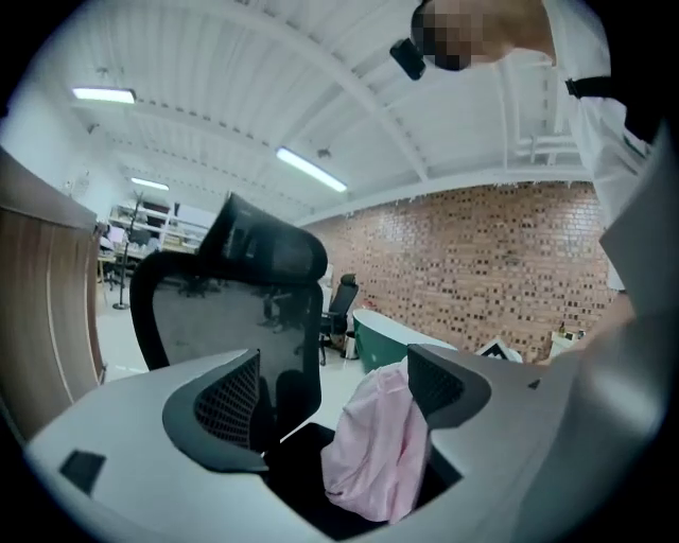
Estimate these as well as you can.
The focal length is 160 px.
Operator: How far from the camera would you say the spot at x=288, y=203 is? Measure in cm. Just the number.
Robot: 416.1
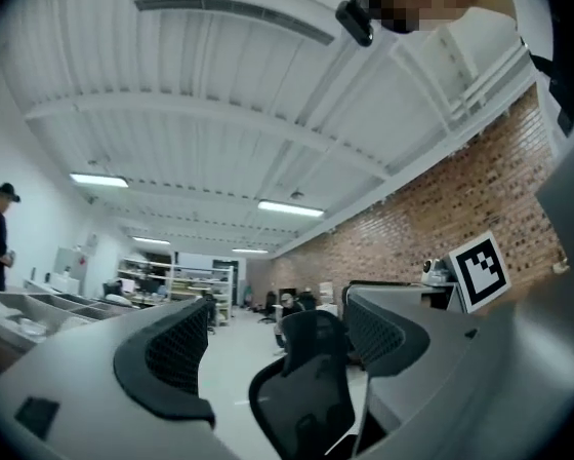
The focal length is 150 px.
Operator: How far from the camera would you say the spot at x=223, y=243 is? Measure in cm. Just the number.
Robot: 465.2
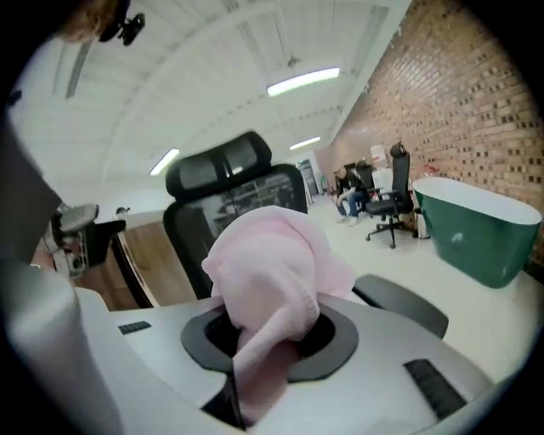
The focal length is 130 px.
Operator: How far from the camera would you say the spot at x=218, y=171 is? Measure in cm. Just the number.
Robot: 38.5
